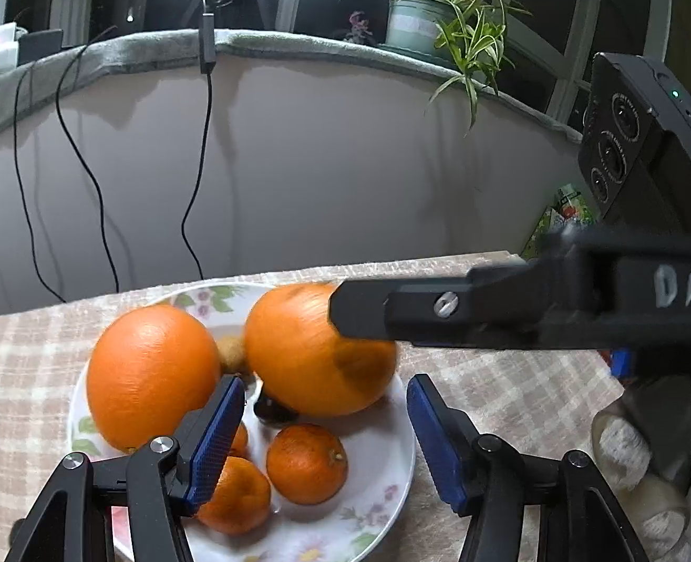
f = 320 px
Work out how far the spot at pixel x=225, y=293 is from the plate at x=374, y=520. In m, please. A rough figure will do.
0.16
